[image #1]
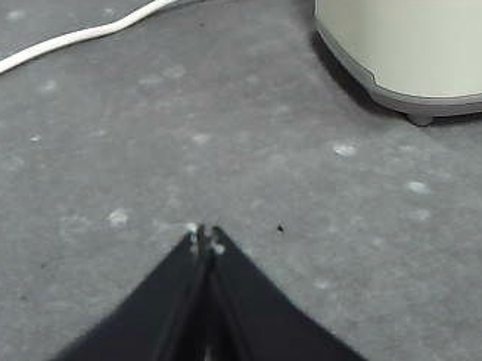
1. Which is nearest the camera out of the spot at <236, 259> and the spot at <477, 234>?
It's the spot at <236, 259>.
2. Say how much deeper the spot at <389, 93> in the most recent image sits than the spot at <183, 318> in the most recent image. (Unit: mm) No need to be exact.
260 millimeters farther.
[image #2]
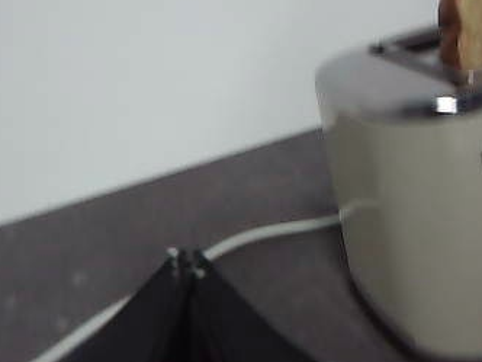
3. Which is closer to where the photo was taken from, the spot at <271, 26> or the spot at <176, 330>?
Pretty sure it's the spot at <176, 330>.
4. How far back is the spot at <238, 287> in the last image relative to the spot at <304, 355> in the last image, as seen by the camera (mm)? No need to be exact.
Close to 457 millimeters.
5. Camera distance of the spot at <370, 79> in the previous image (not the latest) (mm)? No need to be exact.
I'd estimate 367 millimeters.
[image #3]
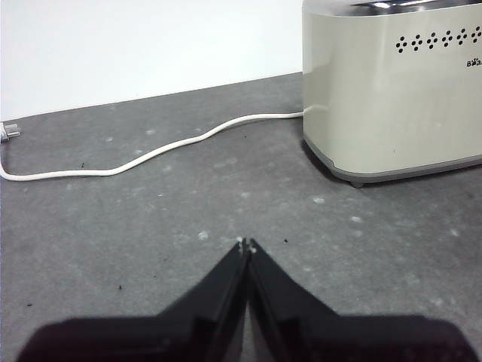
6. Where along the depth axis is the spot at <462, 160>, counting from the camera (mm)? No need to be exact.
It's roughly 356 millimeters from the lens.
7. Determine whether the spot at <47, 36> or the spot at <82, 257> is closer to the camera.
The spot at <82, 257> is in front.
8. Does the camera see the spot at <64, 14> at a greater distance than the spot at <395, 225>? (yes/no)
yes
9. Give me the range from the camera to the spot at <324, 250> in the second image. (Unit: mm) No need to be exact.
The spot at <324, 250> in the second image sits about 572 millimeters away.
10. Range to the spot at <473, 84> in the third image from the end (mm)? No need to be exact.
Roughly 347 millimeters.
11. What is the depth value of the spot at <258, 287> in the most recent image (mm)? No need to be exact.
95 millimeters from the camera.
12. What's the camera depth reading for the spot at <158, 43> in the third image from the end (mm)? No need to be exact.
Maybe 478 millimeters.
